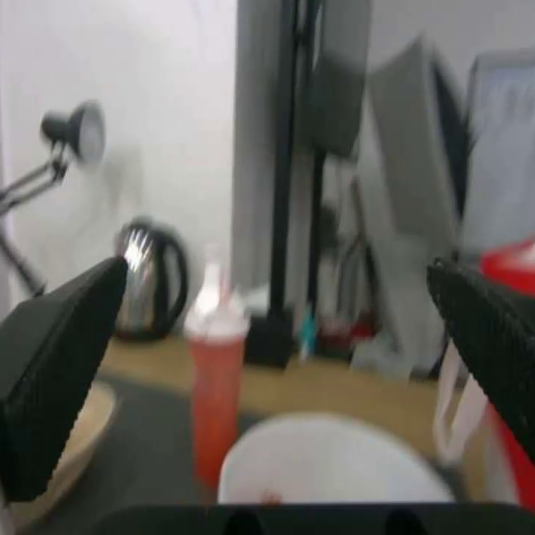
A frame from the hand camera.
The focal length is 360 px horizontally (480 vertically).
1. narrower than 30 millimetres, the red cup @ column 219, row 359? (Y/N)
N
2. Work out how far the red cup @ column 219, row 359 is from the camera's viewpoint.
464 millimetres
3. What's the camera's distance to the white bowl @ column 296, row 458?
466 millimetres
